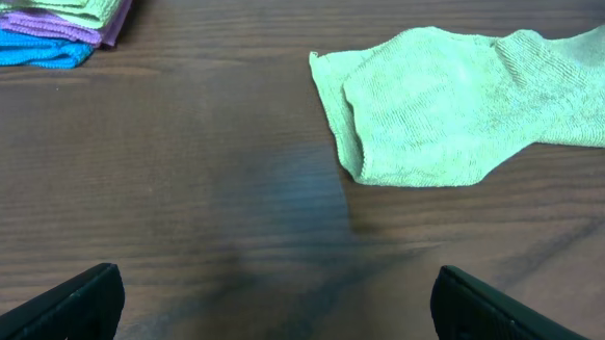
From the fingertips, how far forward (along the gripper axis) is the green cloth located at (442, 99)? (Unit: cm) Approx. 17.3cm.
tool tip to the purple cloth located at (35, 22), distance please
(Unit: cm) Approx. 28.3cm.
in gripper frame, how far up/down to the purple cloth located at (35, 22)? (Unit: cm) Up 5.7cm.
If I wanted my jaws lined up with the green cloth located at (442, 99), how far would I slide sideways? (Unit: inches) Right 4.9in.
